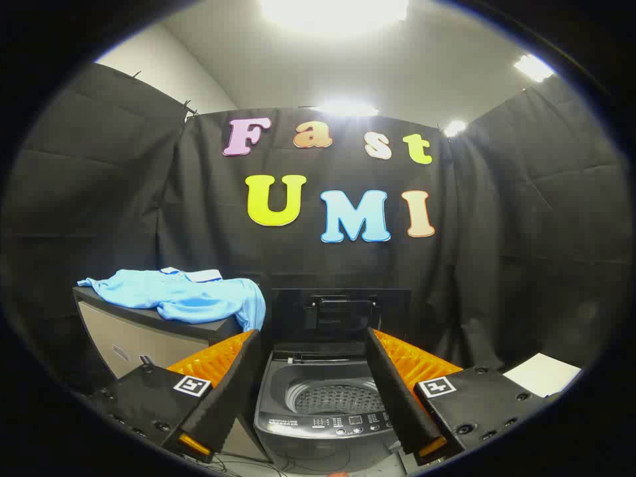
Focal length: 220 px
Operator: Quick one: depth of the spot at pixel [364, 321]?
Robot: 470 millimeters.
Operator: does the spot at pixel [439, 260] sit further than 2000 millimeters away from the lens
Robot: Nope.
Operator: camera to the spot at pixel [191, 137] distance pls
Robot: 1024 millimeters.
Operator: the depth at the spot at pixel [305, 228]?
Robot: 1055 millimeters.
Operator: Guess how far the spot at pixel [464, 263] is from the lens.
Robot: 910 millimeters.
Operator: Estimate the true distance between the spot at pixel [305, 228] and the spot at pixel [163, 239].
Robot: 735 millimeters.
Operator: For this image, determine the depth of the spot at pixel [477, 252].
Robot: 860 millimeters.
